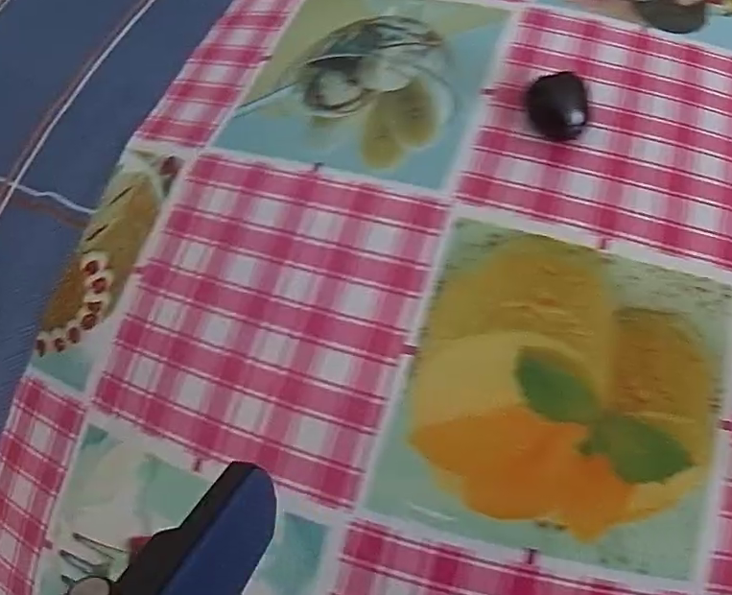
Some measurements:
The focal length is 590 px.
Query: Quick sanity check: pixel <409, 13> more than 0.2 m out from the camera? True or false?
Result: true
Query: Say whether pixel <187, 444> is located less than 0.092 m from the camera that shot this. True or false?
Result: false
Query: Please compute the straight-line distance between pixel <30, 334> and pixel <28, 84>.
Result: 0.188 m
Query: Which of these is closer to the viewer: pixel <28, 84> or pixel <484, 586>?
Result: pixel <484, 586>
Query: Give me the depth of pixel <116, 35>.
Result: 0.330 m
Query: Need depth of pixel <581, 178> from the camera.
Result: 0.225 m
